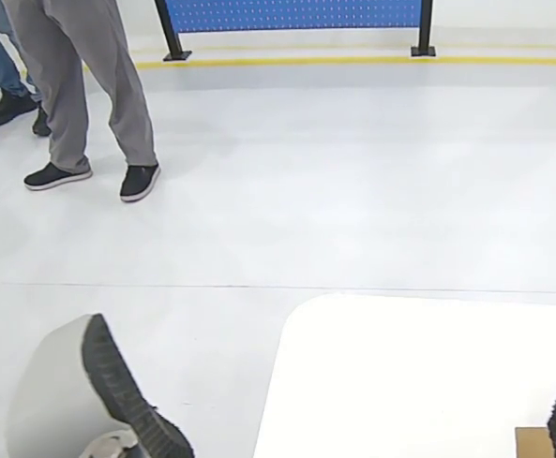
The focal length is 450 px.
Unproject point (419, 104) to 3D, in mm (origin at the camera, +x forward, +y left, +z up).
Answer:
(2199, -667, 587)

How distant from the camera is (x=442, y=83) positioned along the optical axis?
235.1 cm

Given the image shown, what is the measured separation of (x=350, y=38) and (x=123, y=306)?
2073 millimetres

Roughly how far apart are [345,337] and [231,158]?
166.4 centimetres

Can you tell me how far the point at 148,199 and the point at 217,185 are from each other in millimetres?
264

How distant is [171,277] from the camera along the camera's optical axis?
58.36 inches

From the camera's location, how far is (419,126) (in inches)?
80.35

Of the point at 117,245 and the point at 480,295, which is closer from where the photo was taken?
the point at 480,295

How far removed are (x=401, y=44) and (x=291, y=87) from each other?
0.753 meters

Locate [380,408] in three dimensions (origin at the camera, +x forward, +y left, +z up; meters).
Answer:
(0.343, -0.082, -0.145)

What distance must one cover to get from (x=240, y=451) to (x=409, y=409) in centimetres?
76.5

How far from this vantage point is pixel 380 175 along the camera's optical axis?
5.864 ft

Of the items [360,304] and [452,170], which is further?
[452,170]

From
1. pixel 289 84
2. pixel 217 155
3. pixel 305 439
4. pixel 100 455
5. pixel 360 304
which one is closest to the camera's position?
pixel 100 455

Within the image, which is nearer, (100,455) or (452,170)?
(100,455)

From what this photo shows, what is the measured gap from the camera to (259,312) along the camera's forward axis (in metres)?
1.317

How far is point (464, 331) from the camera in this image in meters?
0.393

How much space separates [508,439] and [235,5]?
2.880 meters

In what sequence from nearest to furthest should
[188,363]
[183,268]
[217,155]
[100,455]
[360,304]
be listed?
[100,455] < [360,304] < [188,363] < [183,268] < [217,155]

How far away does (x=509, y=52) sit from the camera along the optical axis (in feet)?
8.384

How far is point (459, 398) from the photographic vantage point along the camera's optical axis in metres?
0.339

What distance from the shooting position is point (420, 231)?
1.499 m

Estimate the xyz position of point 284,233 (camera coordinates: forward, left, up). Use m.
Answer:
(1.583, -0.023, -0.017)
